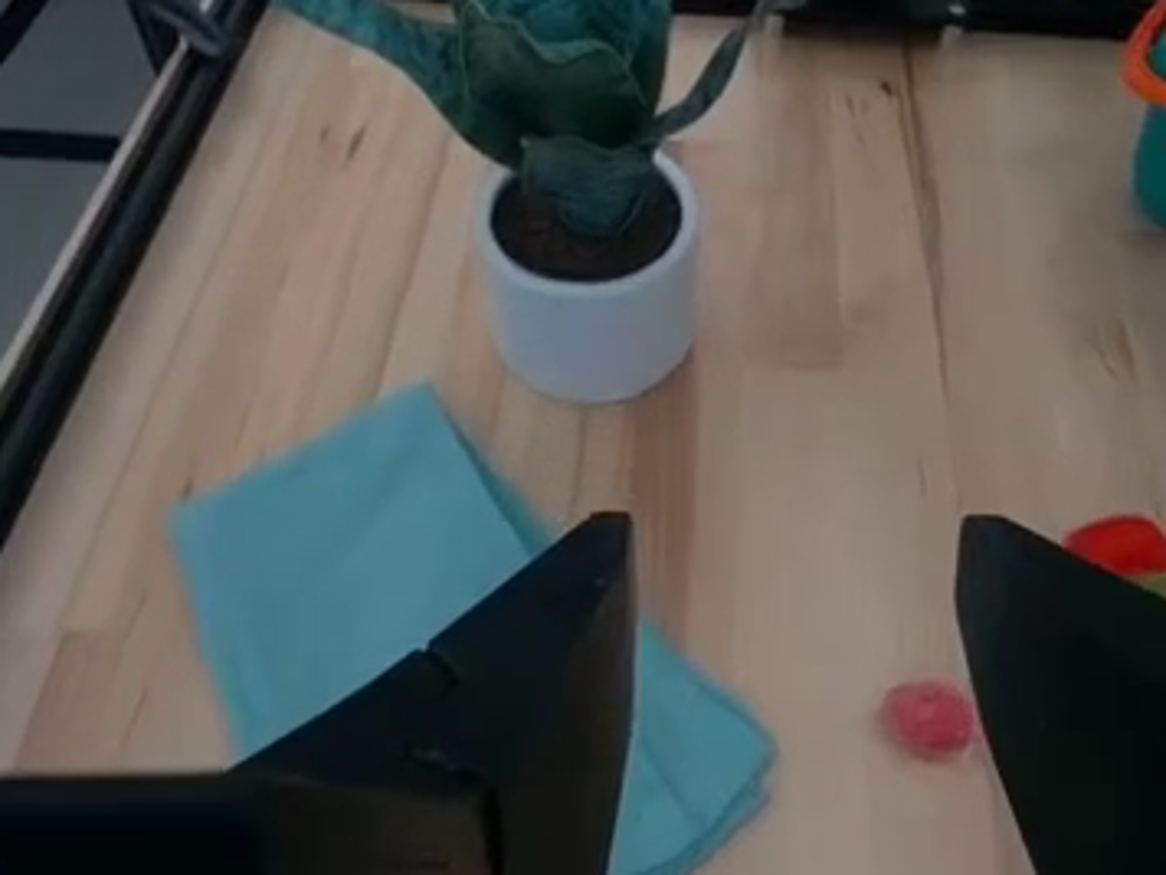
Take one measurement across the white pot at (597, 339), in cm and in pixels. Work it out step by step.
Real size ≈ 8.6 cm
Edges: (488, 293), (693, 272)
Size in pixels = √((693 - 488)² + (293 - 272)²) = 206 px
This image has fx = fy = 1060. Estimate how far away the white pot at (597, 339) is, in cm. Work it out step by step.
Depth = focal length · real size / size in pixels = 1060 · 8.6 / 206 = 44.3 cm
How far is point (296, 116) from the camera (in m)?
0.587
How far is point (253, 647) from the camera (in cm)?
38.9
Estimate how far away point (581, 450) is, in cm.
46.0
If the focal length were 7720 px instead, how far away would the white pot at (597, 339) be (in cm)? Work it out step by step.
Depth = focal length · real size / size in pixels = 7720 · 8.6 / 206 = 322.3 cm
